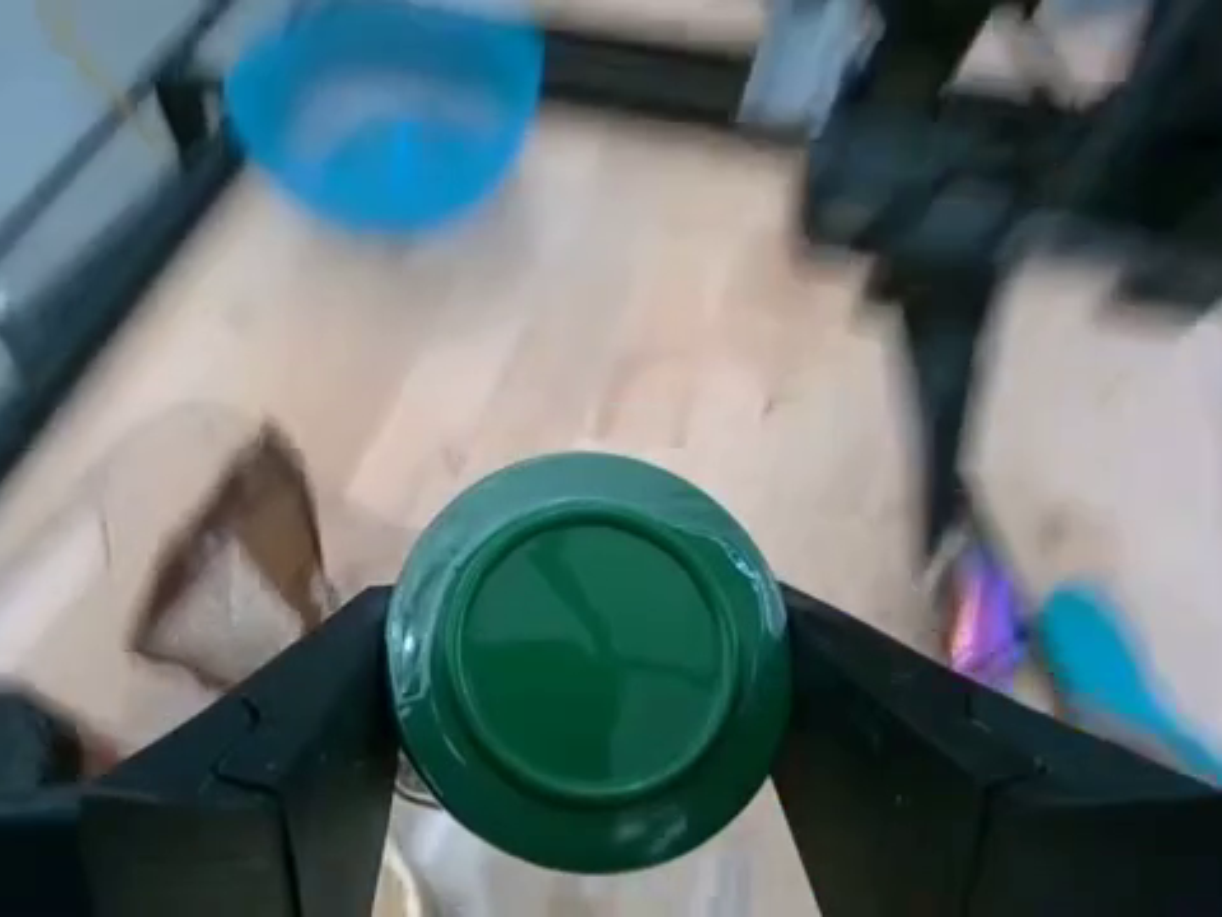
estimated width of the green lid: 4.2 centimeters
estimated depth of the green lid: 8.8 centimeters
